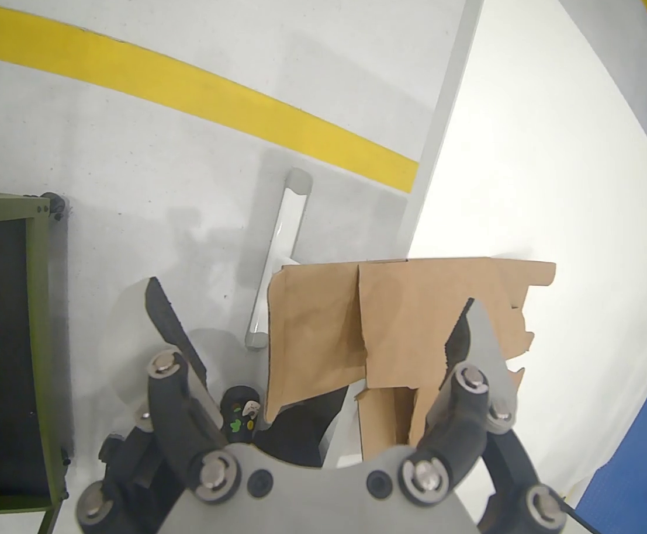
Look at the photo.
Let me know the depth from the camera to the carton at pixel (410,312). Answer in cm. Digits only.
17.8
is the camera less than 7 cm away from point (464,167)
No.
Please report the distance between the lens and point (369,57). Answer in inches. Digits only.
30.8
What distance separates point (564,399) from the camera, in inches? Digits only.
14.2
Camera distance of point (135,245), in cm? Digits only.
64.1
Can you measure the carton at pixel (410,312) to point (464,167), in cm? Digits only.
9.6
